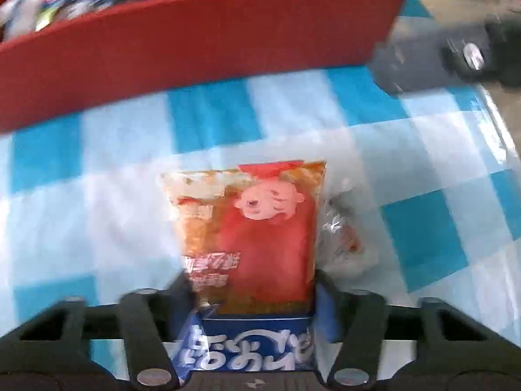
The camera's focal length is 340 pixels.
Is the horizontal gap from the blue-and-white checked cloth at (x=23, y=220) to the left edge bigger than half the image width?
No
Someone facing the camera is told to glance toward the blue-and-white checked cloth at (x=23, y=220). With 12 o'clock straight ahead, should they glance nearer 3 o'clock or 9 o'clock?
3 o'clock
